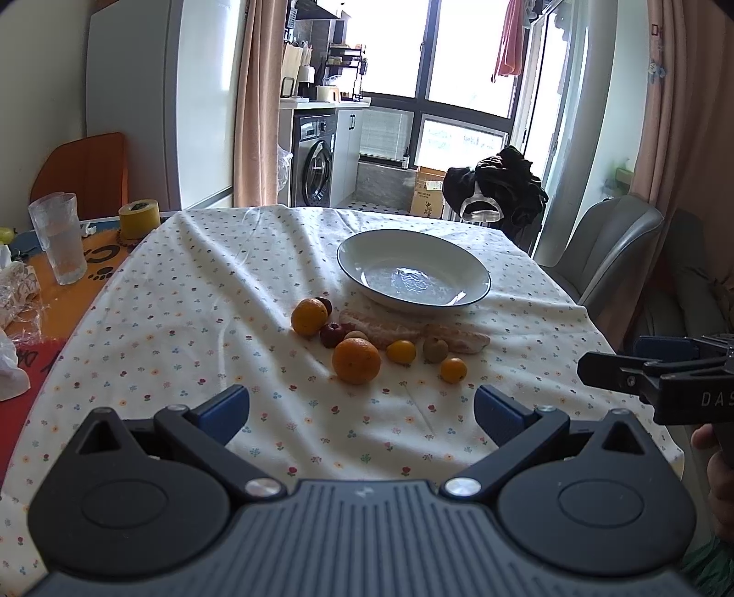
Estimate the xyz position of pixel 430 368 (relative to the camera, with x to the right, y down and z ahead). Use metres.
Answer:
(0.068, 0.063, 0.341)

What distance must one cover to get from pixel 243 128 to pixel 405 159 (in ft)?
6.327

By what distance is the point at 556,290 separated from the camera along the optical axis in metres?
0.518

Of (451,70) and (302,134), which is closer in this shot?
(302,134)

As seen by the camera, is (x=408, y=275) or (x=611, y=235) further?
(x=611, y=235)

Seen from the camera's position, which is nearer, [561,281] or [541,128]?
[561,281]

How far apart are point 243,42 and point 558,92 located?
1.779 metres

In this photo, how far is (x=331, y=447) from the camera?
252 mm

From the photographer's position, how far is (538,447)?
0.070 metres

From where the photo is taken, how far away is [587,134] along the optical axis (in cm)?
104.5

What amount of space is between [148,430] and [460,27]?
122.46 inches

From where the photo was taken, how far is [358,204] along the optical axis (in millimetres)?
2889

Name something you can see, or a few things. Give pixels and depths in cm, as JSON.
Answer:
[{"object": "tablecloth", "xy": [193, 294], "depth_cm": 39.0}, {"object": "large orange", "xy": [357, 361], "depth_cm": 29.9}]

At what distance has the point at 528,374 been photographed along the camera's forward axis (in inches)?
13.61

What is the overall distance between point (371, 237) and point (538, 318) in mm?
272

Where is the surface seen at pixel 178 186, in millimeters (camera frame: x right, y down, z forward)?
(-604, -392, 946)

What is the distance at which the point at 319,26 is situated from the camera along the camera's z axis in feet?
7.218

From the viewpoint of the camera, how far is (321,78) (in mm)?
2449
